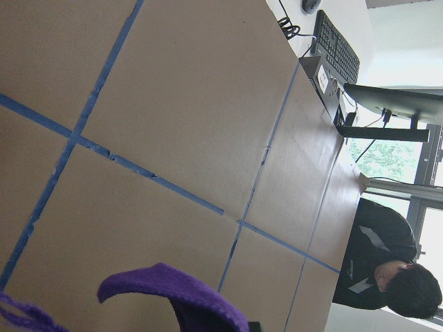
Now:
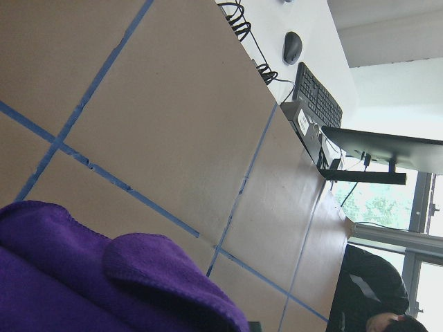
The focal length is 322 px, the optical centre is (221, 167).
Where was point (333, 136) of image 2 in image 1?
[355, 94]
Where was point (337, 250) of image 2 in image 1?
[351, 206]
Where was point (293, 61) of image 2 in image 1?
[313, 9]
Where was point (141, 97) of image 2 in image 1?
[160, 72]
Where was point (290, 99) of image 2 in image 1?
[309, 54]
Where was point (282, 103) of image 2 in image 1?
[300, 58]
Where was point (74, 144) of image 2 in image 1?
[93, 135]
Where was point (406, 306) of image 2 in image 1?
[414, 254]
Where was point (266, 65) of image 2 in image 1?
[286, 18]
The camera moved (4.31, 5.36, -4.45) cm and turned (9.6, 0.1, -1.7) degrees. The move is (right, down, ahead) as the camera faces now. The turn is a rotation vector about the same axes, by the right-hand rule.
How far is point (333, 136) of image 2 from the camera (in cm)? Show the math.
In image 1: (355, 94)
Lens distortion: small
Corrected for the turn = (355, 94) rotated by (-9.6, -0.1, 1.7) degrees = (353, 153)
Parallax in x = 353 - 333 = 20 px
Pixels from centre = 353 - 221 = 132 px
Depth = (focal length · move right - pixels from centre · move ahead) / parallax = (322 · 4.31 - 132 · (-4.45)) / 20 = (1387.82 - (-587.4)) / 20 = 1975.22 / 20 = 98.8 cm
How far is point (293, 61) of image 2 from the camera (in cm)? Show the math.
In image 1: (313, 9)
Lens distortion: small
Corrected for the turn = (313, 9) rotated by (-9.6, -0.1, 1.7) degrees = (310, 74)
Parallax in x = 310 - 293 = 17 px
Pixels from centre = 310 - 221 = 89 px
Depth = (focal length · move right - pixels from centre · move ahead) / parallax = (322 · 4.31 - 89 · (-4.45)) / 17 = (1387.82 - (-396.05)) / 17 = 1783.87 / 17 = 104.9 cm
